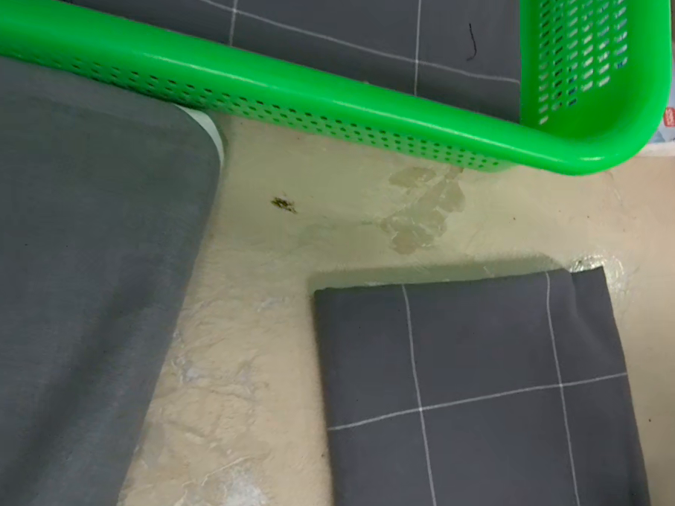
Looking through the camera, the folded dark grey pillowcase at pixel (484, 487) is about 9.8 in away.
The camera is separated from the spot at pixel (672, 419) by 11.2 in.
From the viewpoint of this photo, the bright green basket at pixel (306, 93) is 8.0 in away.
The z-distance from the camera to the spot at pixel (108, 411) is 8.8 in.
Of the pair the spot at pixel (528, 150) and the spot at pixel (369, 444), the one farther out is the spot at pixel (369, 444).
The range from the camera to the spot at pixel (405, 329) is 10.2 in.
